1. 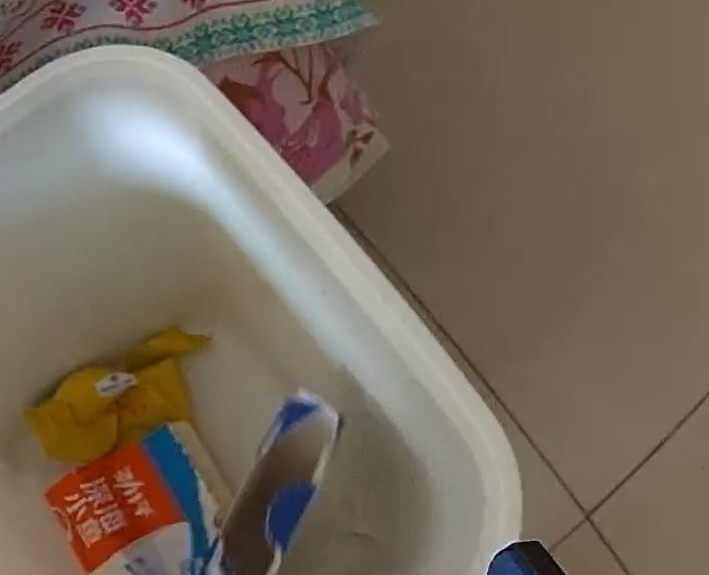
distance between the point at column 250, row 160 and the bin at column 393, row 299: 6.2 cm
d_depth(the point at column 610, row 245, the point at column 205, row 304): 10.2 cm
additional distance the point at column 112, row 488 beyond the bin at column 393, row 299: 17.8 cm
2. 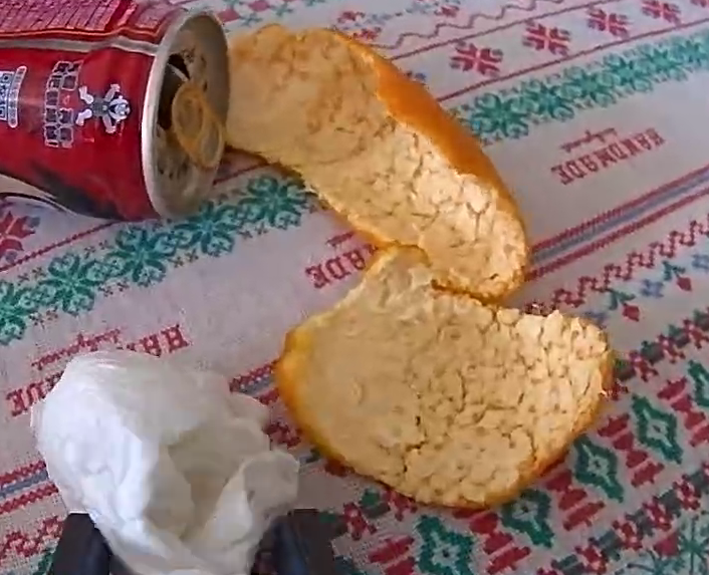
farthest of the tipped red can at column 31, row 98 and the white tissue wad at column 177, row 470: The tipped red can
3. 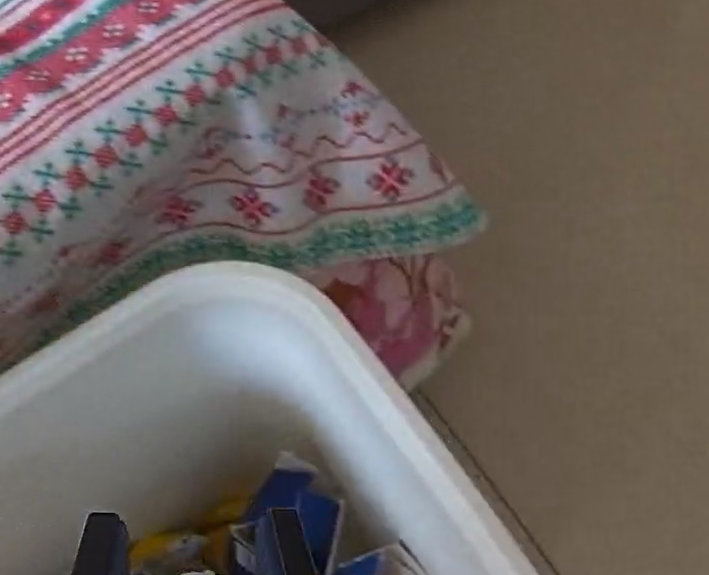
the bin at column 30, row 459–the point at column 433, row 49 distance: 50.8 cm
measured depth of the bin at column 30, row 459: 25.3 cm
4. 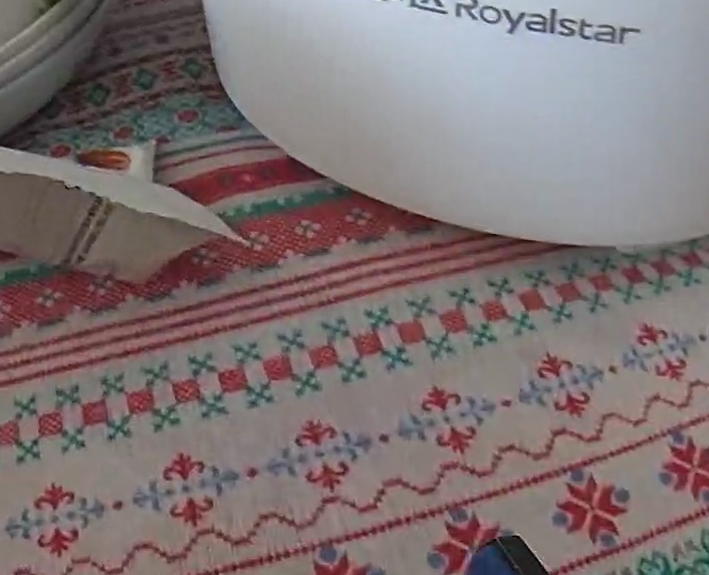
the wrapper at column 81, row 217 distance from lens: 16.9 cm
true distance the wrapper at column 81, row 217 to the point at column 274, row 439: 6.9 cm
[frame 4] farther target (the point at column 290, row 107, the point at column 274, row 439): The point at column 290, row 107
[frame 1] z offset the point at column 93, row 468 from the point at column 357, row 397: 10.3 cm
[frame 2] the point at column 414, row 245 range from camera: 15.6 cm
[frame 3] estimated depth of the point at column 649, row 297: 54.5 cm
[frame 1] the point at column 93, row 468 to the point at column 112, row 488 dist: 1.6 cm
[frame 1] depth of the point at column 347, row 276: 22.0 cm
